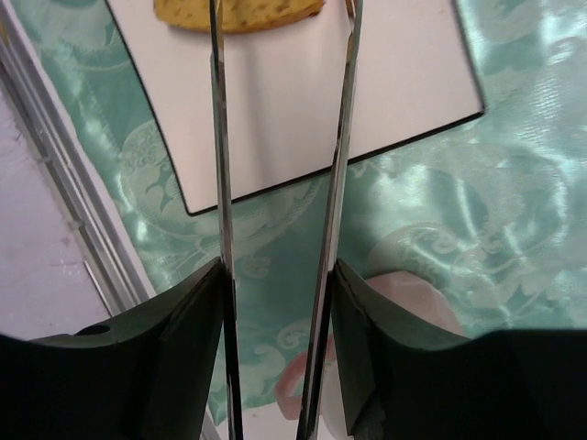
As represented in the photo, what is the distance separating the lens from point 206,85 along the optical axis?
254 millimetres

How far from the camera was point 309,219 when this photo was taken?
274 millimetres

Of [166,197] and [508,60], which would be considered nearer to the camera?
[508,60]

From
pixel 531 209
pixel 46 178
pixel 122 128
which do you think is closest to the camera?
pixel 531 209

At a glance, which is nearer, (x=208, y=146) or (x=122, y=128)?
(x=208, y=146)

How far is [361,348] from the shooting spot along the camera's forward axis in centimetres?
8.1

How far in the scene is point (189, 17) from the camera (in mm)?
227

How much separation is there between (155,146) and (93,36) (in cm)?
9.5

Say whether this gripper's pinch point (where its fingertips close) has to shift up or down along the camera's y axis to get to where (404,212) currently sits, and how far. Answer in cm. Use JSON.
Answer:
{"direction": "up", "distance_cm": 2.6}

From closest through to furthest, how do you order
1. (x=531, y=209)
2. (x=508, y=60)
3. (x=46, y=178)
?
(x=508, y=60) → (x=531, y=209) → (x=46, y=178)

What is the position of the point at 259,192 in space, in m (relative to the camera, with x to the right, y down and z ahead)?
(-0.026, -0.025, 0.265)

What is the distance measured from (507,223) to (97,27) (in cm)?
33.4

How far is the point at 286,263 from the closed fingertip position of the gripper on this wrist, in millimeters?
141

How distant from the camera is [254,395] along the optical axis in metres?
0.335

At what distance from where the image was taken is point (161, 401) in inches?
2.99

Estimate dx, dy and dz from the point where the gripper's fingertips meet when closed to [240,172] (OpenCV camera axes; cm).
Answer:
(-3.3, -5.5, 11.4)

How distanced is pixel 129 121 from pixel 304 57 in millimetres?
151

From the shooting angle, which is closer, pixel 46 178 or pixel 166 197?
pixel 166 197

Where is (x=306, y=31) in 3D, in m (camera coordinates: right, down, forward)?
(0.008, -0.126, 0.231)

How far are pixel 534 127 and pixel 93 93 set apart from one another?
12.72 inches

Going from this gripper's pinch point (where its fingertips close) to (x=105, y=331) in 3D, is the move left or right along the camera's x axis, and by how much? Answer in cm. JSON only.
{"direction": "left", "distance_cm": 3.3}

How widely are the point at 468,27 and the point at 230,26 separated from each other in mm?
146

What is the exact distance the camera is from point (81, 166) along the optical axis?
31.1 centimetres

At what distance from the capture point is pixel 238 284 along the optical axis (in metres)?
0.306

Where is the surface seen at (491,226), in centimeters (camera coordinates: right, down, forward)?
(13.6, 0.1, 24.7)

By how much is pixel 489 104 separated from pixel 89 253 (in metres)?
0.350

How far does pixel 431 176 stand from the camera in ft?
0.809
